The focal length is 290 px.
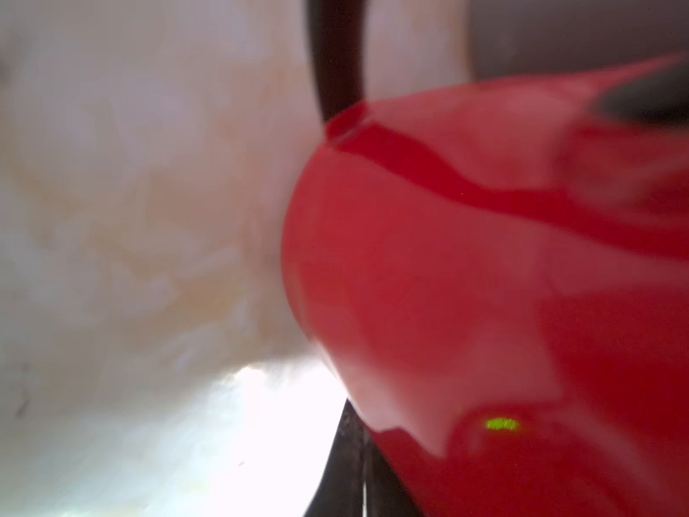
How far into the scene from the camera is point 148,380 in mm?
75

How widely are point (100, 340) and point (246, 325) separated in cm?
3.1

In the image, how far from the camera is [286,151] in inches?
2.85

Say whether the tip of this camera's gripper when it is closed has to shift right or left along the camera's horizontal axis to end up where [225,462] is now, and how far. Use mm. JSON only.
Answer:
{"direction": "left", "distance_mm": 43}

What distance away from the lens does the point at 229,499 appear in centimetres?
10.4

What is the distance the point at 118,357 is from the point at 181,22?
67mm

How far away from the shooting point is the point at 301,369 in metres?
0.101

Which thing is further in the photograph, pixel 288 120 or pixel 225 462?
pixel 225 462

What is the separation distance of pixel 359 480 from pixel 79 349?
65mm

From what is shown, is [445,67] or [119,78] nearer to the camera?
[119,78]

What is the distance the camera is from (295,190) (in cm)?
7.7

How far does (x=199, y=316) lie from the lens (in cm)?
7.6

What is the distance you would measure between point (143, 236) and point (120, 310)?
16 millimetres

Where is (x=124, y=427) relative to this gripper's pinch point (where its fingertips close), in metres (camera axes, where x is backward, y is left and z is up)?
(0.020, 0.059, 0.008)

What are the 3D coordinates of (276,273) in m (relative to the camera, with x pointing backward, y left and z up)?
(-0.083, 0.019, -0.004)

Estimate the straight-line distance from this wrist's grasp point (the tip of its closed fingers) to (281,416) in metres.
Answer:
0.028

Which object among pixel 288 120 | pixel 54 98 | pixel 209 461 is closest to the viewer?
pixel 54 98

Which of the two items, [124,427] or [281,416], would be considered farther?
[281,416]

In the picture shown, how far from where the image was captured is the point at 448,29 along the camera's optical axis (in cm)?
8.4

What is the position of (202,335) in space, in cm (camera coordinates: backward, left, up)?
(-7.8, 3.7, -1.8)

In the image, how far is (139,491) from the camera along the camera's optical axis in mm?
85

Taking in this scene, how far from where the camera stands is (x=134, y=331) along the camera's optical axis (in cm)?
6.9

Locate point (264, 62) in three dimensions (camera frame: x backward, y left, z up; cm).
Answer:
(-6.3, 1.7, 4.0)

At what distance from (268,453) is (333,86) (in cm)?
11.3

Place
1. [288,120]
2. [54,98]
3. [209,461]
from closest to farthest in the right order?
[54,98], [288,120], [209,461]

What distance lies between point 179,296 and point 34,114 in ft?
0.129
